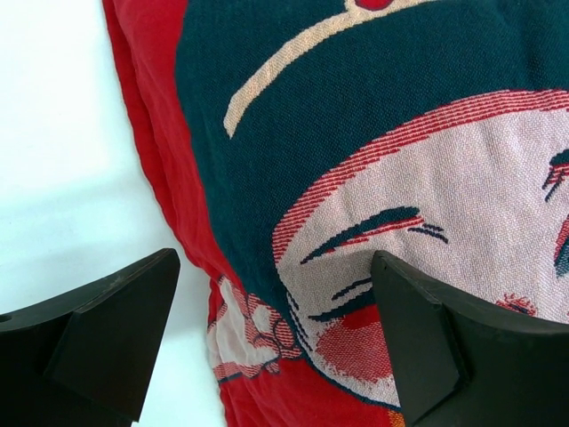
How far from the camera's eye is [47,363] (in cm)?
6.9

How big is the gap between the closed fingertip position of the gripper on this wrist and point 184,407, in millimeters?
209

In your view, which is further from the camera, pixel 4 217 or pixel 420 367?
pixel 4 217

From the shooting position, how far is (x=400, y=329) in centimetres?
11.2

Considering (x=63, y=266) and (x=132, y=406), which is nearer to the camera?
(x=132, y=406)

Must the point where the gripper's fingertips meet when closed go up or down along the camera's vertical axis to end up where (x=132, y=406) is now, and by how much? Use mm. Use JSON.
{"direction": "down", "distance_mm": 42}

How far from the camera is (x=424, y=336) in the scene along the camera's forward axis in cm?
9.4

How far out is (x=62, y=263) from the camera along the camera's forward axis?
10.18 inches

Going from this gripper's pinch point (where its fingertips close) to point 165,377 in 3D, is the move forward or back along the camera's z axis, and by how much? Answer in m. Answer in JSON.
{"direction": "forward", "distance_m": 0.129}

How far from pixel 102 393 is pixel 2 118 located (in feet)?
0.815

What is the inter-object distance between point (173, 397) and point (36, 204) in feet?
0.603

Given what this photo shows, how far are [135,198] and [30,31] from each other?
0.134 metres

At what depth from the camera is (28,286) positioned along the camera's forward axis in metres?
0.257

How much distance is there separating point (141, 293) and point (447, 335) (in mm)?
92

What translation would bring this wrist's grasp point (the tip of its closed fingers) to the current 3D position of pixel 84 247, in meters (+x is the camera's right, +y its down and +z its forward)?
(-0.147, 0.006, 0.111)

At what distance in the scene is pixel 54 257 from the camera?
0.258m

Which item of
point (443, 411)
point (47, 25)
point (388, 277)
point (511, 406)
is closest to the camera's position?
point (511, 406)

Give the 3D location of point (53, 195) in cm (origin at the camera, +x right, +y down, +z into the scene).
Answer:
(-17.3, -1.7, 25.5)

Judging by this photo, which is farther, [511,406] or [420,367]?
[420,367]

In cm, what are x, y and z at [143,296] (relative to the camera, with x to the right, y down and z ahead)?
(-4.8, 2.6, 11.5)

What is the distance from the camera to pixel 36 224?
0.833 ft

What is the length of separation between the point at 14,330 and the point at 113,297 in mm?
32

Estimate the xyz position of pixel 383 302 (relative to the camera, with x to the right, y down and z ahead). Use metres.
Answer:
(0.037, 0.032, 0.133)

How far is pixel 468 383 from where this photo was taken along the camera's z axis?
2.83 inches

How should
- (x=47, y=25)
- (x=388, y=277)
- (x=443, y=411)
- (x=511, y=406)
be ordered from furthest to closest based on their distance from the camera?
(x=47, y=25)
(x=388, y=277)
(x=443, y=411)
(x=511, y=406)

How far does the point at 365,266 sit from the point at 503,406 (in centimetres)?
7.5

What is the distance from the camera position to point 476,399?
0.070m
